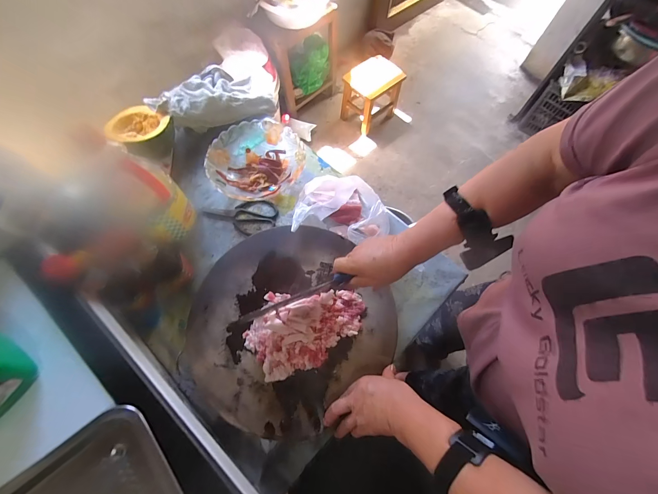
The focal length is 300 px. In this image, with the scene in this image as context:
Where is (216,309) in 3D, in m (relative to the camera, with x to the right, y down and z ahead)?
(-0.214, 0.118, 0.562)

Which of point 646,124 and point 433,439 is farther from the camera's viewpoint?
point 433,439

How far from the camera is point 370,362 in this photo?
0.518 metres

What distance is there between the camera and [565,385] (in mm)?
219

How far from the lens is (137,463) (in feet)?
1.233

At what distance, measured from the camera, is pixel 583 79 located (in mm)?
1458

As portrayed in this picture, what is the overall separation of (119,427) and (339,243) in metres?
0.438

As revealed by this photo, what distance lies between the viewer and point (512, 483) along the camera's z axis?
11.28 inches

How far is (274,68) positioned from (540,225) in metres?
1.477

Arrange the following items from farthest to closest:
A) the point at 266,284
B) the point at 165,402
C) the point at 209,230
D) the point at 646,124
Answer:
the point at 209,230 → the point at 266,284 → the point at 165,402 → the point at 646,124

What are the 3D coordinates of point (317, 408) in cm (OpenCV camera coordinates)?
(-1.9, 26.8, 49.3)

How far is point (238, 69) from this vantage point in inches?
51.04

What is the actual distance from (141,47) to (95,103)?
0.273 m

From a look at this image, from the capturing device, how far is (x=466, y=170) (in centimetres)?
166.8

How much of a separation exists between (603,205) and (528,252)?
0.233 ft

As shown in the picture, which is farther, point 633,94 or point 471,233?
point 471,233

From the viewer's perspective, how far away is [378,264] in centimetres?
43.5

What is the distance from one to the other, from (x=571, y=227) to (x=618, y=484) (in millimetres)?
171

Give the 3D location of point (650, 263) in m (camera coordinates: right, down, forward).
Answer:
(0.204, 0.010, 0.188)

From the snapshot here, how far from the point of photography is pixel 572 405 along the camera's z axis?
209 millimetres

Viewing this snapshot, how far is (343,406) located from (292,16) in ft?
4.827

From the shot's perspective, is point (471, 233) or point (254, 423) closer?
point (471, 233)

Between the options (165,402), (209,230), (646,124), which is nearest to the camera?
(646,124)
